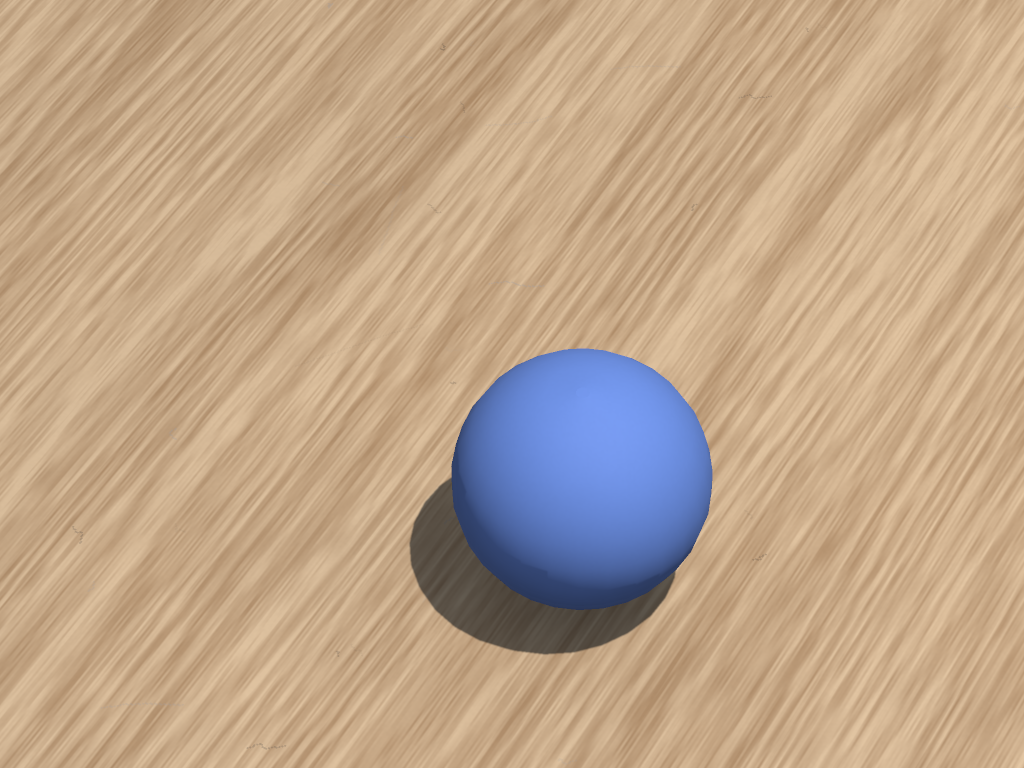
Operator: Planning a pinch grasp on the ball at [581, 479]: how wide is it, in cm? Tell me briefly.
Robot: Looks like 4.6 centimetres.
Operator: What depth does the camera see the ball at [581, 479] at, in cm? Answer in a sentence.
Robot: The camera is 59.3 centimetres from the ball at [581, 479].
